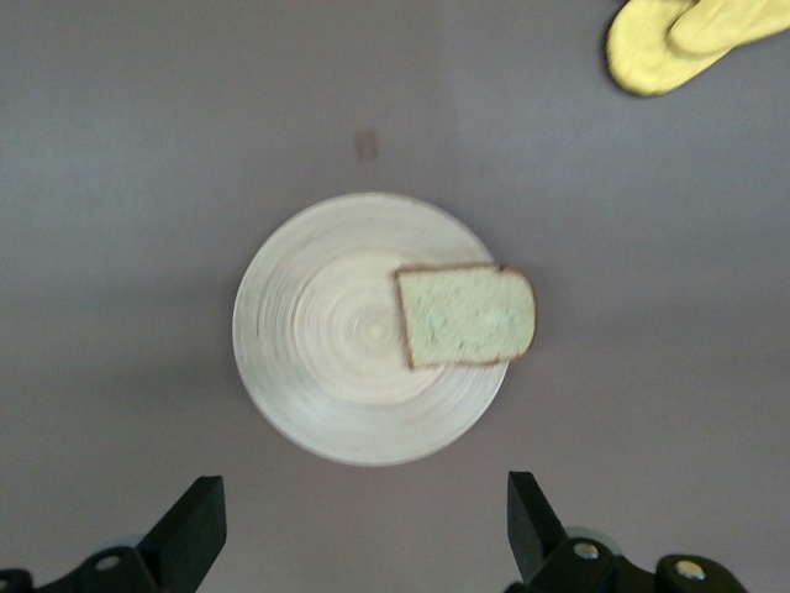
- alignment offset from the tool axis to the bread at <467, 314> (centimetres): 8.2 to the right, 1.9 up
- sideways alignment to the plate at <319, 342> (centimetres): 8.2 to the left
- range to the plate at <319, 342> (centimetres): 54.9
